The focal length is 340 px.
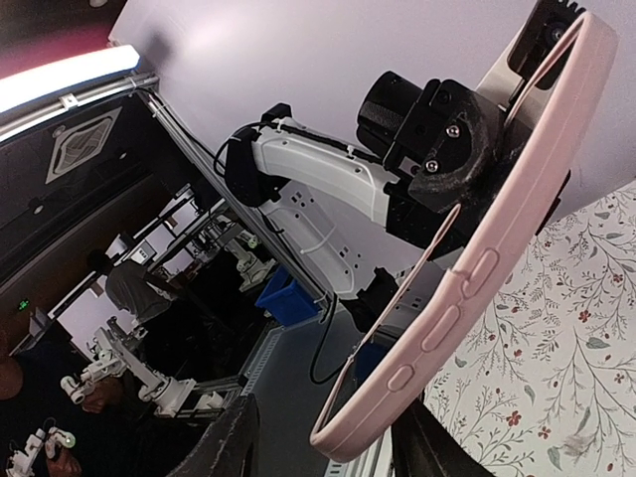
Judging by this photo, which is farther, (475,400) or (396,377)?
(475,400)

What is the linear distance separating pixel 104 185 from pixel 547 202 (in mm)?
5194

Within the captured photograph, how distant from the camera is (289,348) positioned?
32.62 inches

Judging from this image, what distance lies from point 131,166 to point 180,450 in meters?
4.790

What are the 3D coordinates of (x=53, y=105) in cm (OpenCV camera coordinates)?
(-48.3, -23.8, 44.9)

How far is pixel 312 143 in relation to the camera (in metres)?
0.358

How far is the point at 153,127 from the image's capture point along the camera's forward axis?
0.783 meters

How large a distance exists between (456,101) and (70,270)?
461.0 centimetres

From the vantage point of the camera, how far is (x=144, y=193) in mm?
4501

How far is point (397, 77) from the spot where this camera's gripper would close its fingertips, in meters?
0.246

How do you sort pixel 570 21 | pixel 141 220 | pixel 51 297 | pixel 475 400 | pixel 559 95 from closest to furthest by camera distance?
1. pixel 559 95
2. pixel 570 21
3. pixel 475 400
4. pixel 51 297
5. pixel 141 220

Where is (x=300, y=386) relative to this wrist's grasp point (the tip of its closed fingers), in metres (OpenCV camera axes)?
(-0.042, 0.257, 0.568)

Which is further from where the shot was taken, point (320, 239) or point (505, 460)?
point (320, 239)

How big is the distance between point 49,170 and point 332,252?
398.7cm

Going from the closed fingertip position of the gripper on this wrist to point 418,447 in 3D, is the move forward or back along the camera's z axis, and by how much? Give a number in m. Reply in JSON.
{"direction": "back", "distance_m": 0.028}

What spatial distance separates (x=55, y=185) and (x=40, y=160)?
848mm

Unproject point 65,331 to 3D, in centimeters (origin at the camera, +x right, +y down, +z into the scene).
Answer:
(-238.5, 87.8, 246.6)

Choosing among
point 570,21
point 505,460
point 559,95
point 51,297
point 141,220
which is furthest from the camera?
point 141,220

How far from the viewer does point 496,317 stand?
0.461 meters

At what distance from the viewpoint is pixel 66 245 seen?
11.508 ft

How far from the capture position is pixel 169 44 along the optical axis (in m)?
0.625

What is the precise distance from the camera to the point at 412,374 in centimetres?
7.0

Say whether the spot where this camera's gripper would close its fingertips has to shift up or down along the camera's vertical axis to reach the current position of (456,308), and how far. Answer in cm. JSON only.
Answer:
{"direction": "up", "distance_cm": 3.7}

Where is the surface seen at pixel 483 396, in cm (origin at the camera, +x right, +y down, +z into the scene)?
(21.1, 20.5, 37.1)

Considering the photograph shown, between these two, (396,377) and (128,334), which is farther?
(128,334)

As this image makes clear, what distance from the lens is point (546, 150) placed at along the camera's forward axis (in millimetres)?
62

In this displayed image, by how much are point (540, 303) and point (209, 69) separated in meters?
0.752
